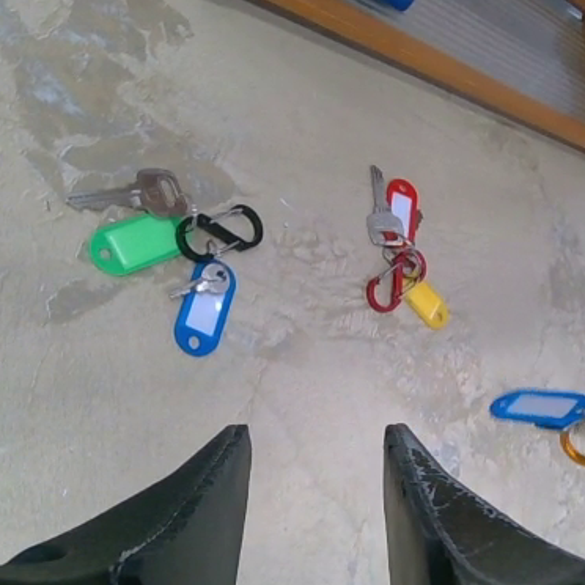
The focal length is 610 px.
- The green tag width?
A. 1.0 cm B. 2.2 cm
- B
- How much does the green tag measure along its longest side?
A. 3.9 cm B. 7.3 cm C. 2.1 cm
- A
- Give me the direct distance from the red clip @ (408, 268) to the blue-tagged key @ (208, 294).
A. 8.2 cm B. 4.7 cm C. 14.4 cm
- C
